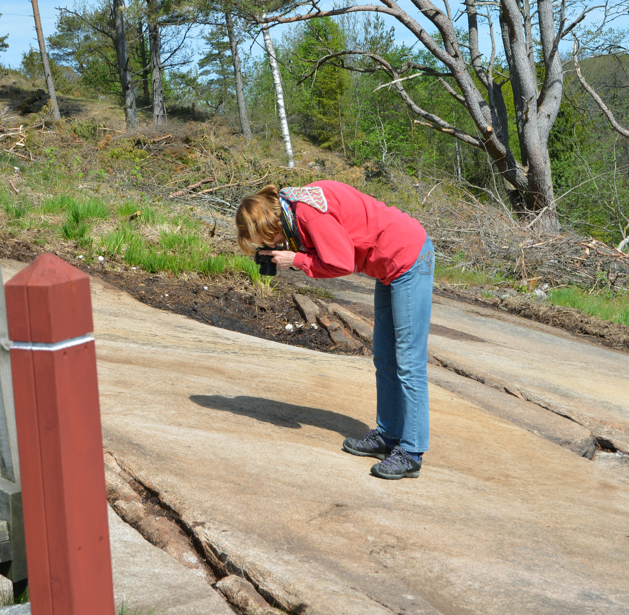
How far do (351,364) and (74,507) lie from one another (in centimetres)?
404

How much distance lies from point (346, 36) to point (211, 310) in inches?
1358

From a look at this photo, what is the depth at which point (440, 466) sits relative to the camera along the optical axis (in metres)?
3.03

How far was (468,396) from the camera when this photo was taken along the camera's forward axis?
14.8ft

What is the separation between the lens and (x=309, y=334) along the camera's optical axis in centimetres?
630

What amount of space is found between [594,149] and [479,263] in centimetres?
1220

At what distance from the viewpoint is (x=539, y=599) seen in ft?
5.99

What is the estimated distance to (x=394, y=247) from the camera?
104 inches

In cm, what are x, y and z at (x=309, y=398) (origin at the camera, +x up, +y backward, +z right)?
(-61, -381, -4)

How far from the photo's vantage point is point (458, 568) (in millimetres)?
1961

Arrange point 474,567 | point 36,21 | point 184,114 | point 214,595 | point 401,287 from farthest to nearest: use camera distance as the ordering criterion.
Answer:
point 184,114
point 36,21
point 401,287
point 474,567
point 214,595

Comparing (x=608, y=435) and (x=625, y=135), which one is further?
(x=625, y=135)

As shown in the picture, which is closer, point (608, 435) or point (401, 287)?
point (401, 287)

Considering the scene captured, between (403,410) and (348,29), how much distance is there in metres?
38.0

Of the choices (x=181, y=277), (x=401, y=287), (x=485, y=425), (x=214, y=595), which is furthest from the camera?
(x=181, y=277)

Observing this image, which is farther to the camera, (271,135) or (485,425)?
(271,135)

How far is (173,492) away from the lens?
2180mm

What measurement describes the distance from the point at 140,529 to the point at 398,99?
34.9 m

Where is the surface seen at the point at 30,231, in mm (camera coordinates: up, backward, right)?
(954, -7137, -3541)

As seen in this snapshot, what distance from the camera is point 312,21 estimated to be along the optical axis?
3228 cm

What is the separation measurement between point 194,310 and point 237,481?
4116 mm

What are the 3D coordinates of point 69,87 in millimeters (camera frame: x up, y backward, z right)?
(12978, -33750, -14473)

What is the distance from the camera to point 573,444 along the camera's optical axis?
3854mm
